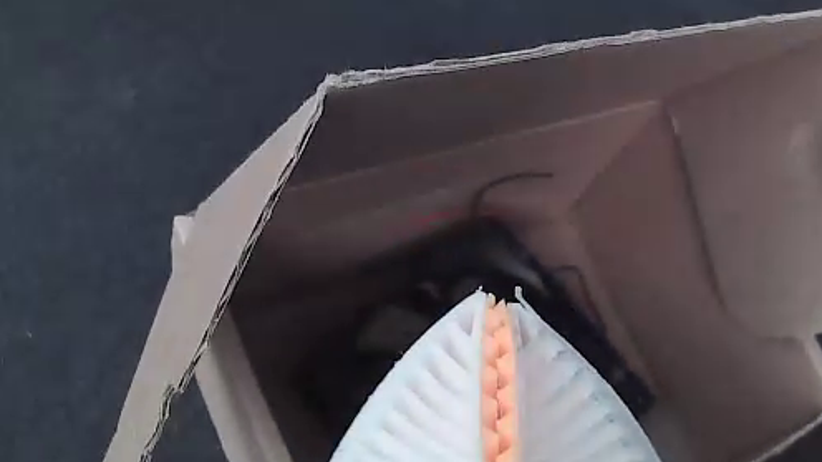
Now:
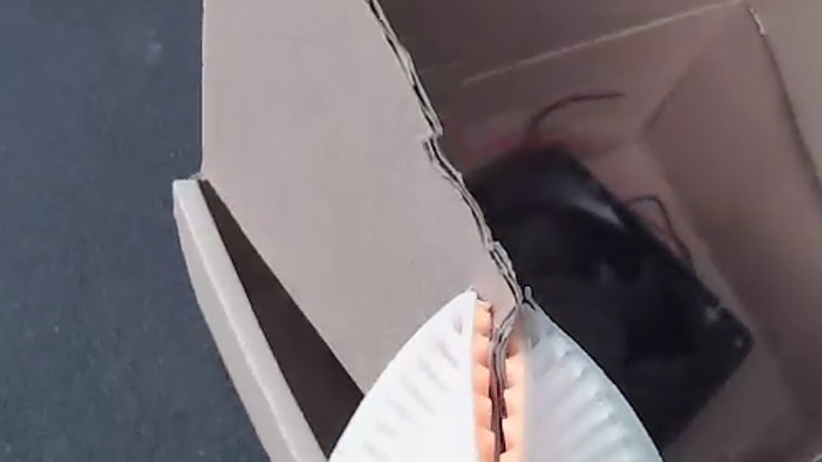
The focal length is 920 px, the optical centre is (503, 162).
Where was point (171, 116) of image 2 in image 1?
[140, 144]
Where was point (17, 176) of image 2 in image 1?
out of view
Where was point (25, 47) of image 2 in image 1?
[5, 62]
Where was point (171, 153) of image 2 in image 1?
[139, 179]
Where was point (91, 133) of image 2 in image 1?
[66, 153]
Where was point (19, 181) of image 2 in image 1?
out of view
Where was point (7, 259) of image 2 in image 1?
out of view
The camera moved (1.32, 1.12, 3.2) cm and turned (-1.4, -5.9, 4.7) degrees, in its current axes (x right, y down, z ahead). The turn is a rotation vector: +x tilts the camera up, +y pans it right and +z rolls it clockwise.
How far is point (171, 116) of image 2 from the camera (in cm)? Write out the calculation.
Match in image 1: (140, 144)
Lens distortion: too large to triangulate
Depth ≈ 31.2 cm
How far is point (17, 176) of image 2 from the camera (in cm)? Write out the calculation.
Match in image 1: out of view, so can't triangulate
Depth ≈ 28.5 cm
